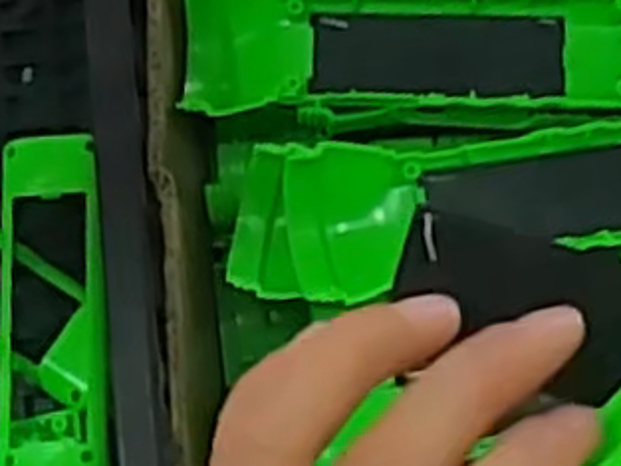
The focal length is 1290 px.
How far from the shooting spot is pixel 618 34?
1.526 feet

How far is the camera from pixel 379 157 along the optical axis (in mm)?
434

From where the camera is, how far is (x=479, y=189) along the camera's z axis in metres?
0.45

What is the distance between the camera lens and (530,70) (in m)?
0.47

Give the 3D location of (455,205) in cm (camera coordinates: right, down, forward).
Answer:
(5.0, -1.0, 44.7)

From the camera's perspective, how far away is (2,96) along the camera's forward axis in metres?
0.55

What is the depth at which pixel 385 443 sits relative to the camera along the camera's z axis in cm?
22.6

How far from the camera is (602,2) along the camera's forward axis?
46.0 cm

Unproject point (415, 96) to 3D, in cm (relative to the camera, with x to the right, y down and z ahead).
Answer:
(3.8, -5.0, 46.5)

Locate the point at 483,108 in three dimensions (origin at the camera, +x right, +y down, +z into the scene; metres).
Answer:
(0.063, -0.045, 0.464)

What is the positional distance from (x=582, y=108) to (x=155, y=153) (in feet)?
0.50

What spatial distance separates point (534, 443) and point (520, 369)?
0.01 metres

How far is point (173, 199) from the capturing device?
1.504 feet

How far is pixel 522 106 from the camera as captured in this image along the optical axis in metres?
0.46
